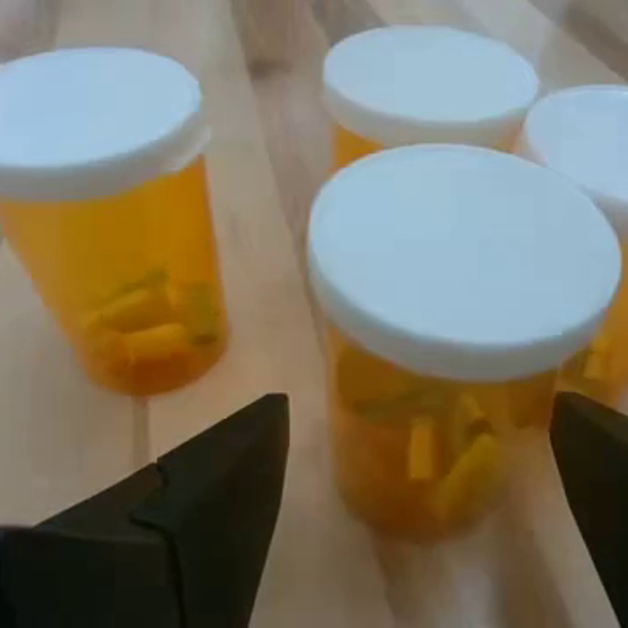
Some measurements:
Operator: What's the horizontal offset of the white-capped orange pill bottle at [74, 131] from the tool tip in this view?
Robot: Left: 0.06 meters
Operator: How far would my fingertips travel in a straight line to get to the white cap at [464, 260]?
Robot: 0.04 meters
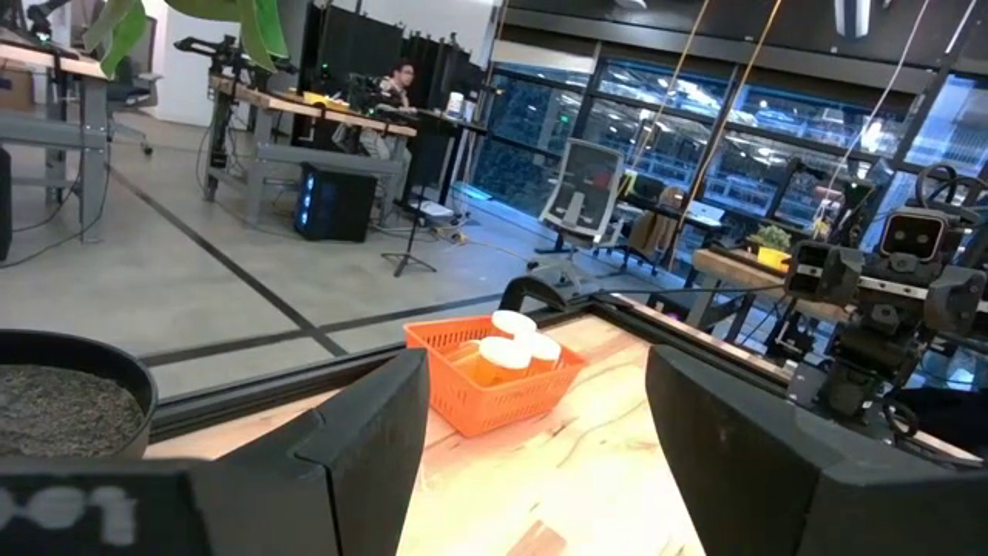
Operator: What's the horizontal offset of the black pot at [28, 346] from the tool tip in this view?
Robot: Left: 0.22 meters
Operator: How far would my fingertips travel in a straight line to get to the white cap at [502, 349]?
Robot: 0.32 meters
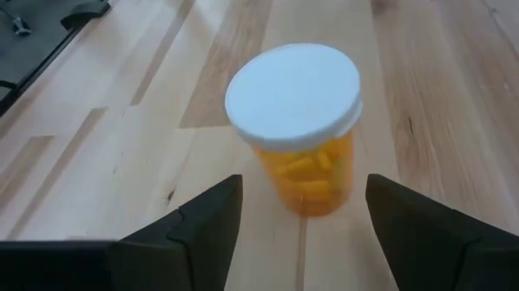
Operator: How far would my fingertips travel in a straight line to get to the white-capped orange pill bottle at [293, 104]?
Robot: 0.04 meters
